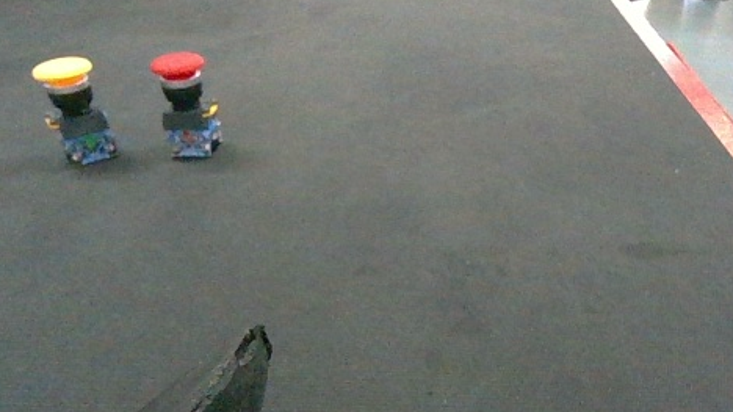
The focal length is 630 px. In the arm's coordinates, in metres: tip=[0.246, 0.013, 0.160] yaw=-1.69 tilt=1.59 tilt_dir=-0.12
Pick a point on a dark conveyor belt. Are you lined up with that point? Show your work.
Dark conveyor belt: pixel (520, 284)
Going straight down, the gripper lands: below the picture
Error right in the picture ≈ 0.024 m
Error up in the picture ≈ 0.226 m
Picture right, in the arm's axes = (cos(yaw), sin(yaw)) = (cos(-1.69), sin(-1.69)) = (-0.119, -0.993)
Picture up, in the arm's axes = (-sin(yaw), cos(yaw)) = (0.993, -0.119)
Move = error right × picture right + error up × picture up = 0.024 × (-0.119, -0.993) + 0.226 × (0.993, -0.119) = (0.222, -0.051) m
Target = tip + move = (0.246, 0.013) + (0.222, -0.051) = (0.468, -0.038) m
Length of the move = √(0.222² + (-0.051)²) = 0.228 m
Lined up (within 0.02 m)? 0.228 ≥ 0.02, so no
